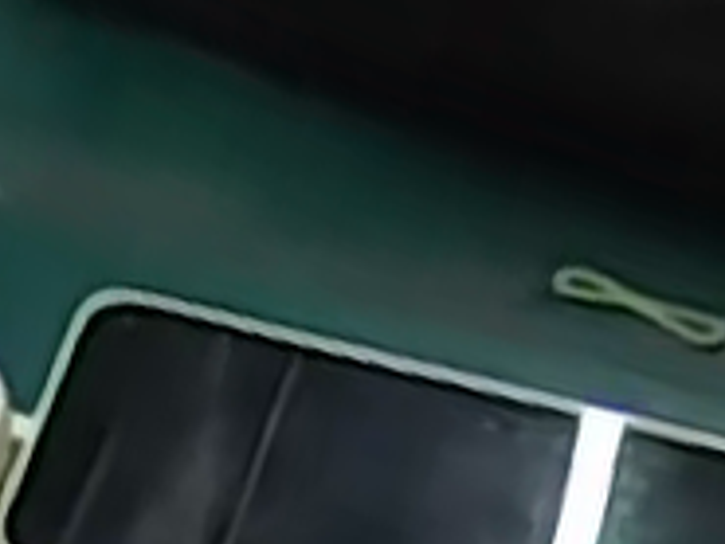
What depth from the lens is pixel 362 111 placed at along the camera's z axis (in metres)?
0.57

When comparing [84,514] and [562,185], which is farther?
[562,185]

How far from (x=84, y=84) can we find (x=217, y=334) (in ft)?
0.32

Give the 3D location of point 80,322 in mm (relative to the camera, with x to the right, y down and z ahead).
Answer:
(-61, 11, 509)

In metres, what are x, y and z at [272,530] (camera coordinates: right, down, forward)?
(-0.018, 0.053, 0.485)

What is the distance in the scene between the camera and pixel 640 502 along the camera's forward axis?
1.634 ft

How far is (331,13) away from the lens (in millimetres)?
577

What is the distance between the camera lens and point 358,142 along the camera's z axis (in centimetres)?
56.9

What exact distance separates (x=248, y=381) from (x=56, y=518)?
5.5 centimetres

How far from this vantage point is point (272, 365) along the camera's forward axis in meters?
0.51

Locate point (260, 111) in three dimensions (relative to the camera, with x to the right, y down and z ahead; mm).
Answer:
(-25, -39, 573)

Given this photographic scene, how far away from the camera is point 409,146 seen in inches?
22.32

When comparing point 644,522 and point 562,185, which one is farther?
point 562,185

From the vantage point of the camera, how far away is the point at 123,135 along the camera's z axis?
572mm

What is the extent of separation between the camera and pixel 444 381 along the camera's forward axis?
0.51m

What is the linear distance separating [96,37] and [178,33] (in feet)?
0.07

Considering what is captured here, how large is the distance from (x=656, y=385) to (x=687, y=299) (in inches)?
0.94

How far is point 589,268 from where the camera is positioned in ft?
1.77

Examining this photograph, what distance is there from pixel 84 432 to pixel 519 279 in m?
0.12

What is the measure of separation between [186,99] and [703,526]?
16.8cm

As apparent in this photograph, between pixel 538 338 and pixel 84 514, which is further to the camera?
pixel 538 338
